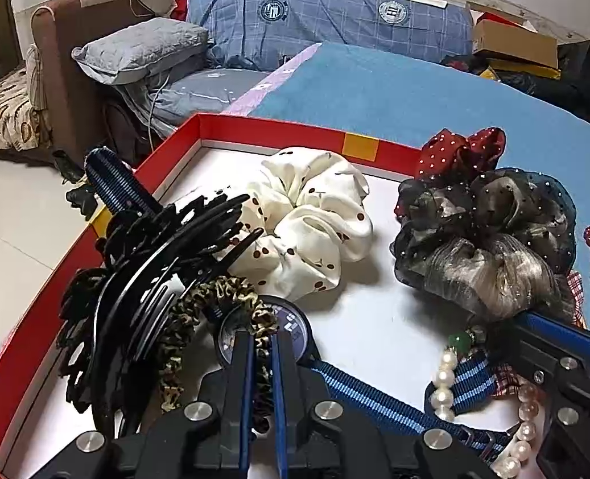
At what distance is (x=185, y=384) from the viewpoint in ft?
0.416

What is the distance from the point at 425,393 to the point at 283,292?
7.5 centimetres

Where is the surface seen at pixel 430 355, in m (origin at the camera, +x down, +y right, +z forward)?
(0.052, 0.064, 0.147)

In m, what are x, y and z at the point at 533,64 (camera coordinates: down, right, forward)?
(-0.680, 0.945, 0.997)

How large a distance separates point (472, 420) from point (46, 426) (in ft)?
0.599

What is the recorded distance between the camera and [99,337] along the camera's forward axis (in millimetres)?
95

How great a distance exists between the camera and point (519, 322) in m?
0.120

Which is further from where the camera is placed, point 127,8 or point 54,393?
point 127,8

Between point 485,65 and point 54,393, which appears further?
point 485,65

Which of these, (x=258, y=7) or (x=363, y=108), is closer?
(x=363, y=108)

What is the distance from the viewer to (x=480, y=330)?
0.435ft

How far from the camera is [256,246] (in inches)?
5.92

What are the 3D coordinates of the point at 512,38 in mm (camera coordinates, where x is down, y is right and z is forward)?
(-769, 856, 986)

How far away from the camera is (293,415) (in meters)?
0.076

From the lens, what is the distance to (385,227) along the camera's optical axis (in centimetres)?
20.7

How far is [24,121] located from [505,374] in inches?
81.46

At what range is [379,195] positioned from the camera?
23.1 centimetres

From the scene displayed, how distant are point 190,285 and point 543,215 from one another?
0.158 m

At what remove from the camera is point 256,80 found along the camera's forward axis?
141.1 centimetres

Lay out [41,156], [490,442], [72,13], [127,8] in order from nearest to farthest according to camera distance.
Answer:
[490,442] → [72,13] → [127,8] → [41,156]

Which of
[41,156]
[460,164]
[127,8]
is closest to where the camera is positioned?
[460,164]

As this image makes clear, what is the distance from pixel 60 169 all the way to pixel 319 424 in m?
1.939

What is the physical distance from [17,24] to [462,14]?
3.623m
